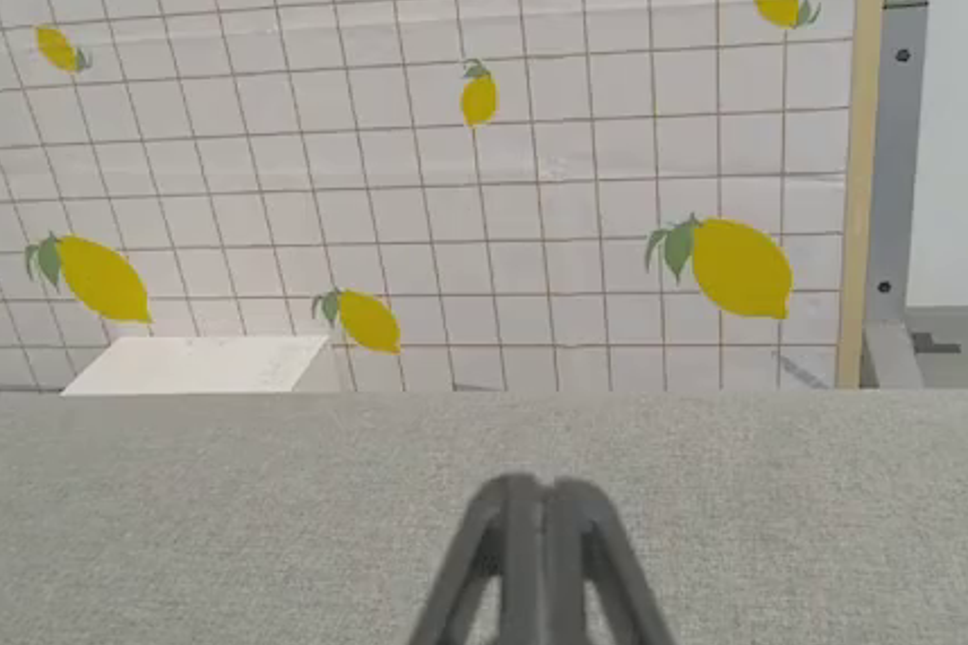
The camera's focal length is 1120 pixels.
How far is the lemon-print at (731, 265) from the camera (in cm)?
94.6
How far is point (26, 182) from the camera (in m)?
1.029
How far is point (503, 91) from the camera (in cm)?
89.7
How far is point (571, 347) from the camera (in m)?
1.002
